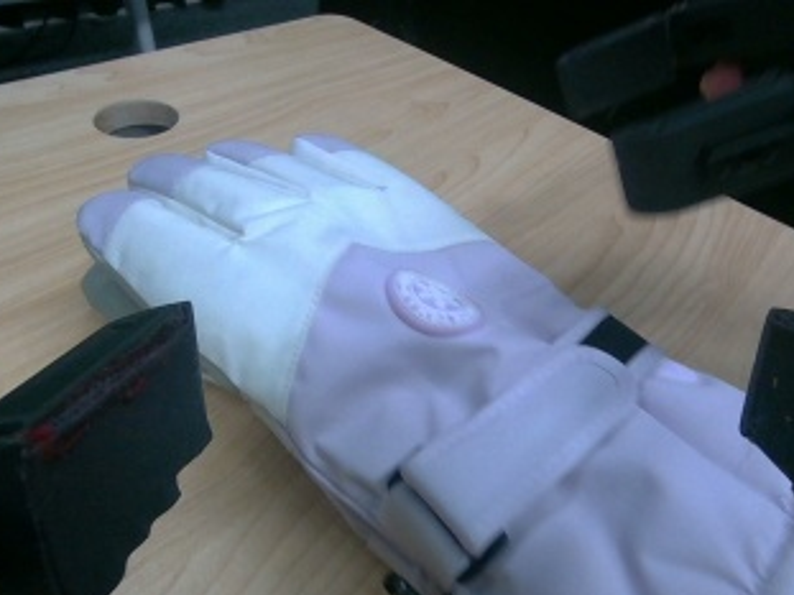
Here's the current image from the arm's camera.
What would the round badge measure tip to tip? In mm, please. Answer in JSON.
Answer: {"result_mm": 26}
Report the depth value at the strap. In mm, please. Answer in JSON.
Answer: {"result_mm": 137}
